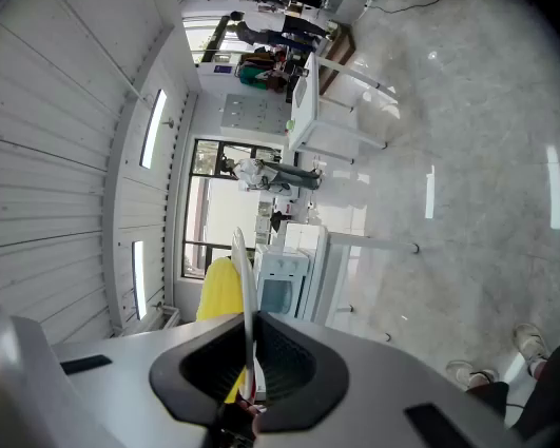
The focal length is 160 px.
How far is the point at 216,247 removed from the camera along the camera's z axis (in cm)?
375.9

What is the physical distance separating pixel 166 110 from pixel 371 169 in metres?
3.627

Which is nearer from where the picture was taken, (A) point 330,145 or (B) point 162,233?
(A) point 330,145

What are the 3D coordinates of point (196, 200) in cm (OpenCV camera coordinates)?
(-205.4, -60.9, 361.5)

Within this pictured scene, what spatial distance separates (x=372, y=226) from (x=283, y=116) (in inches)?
124.27

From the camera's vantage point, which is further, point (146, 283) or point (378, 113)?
point (146, 283)

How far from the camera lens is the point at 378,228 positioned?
134.7 cm

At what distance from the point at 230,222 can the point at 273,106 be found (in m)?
2.941

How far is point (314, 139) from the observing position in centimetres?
286.4

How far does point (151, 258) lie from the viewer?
2.549m

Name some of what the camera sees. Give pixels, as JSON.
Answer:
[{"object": "corn", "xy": [219, 291]}, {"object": "plate", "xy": [239, 275]}]

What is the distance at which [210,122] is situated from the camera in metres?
3.329

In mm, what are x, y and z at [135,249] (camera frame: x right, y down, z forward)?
(-1868, 304, 1555)

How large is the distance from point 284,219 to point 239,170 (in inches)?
54.14

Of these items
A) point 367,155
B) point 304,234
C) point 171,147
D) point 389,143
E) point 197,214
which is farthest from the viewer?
point 197,214

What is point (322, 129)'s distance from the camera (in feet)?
8.490

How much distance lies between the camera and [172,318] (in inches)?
110.64

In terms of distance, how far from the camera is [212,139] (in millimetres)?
3590
